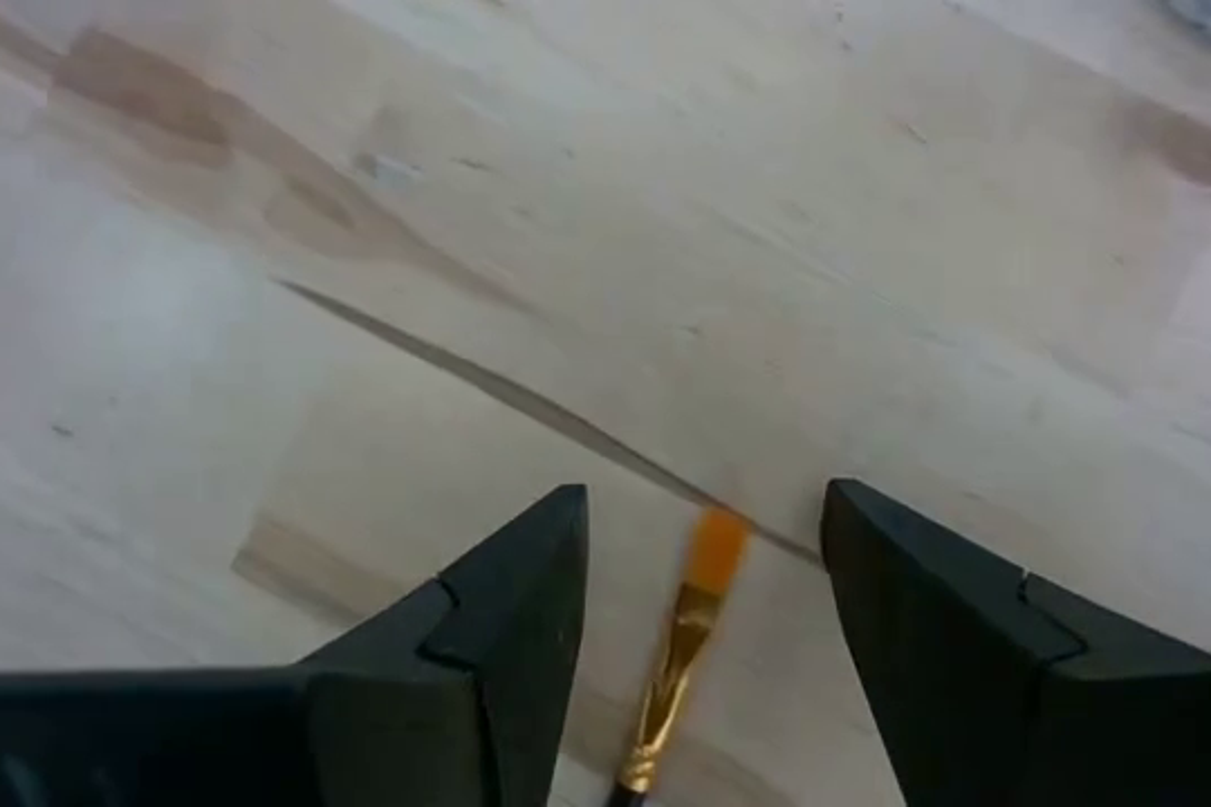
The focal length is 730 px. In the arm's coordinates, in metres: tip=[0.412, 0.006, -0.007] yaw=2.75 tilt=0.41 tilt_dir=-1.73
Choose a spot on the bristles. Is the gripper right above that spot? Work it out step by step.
Bristles: at (716, 552)
Where the gripper would land: (726, 521)
Error right in the picture ≈ -0.001 m
Error up in the picture ≈ -0.005 m
Picture right, in the arm's axes = (cos(yaw), sin(yaw)) = (cos(2.75), sin(2.75)) = (-0.924, 0.382)
Picture up, in the arm's axes = (-sin(yaw), cos(yaw)) = (-0.382, -0.924)
Move = error right × picture right + error up × picture up = -0.001 × (-0.924, 0.382) + (-0.005) × (-0.382, -0.924) = (0.003, 0.004) m
Goal = tip + move = (0.412, 0.006) + (0.003, 0.004) = (0.415, 0.010) m
Length of the move = √(0.003² + 0.004²) = 0.005 m
Lined up (within 0.02 m)? 0.005 < 0.02, so yes
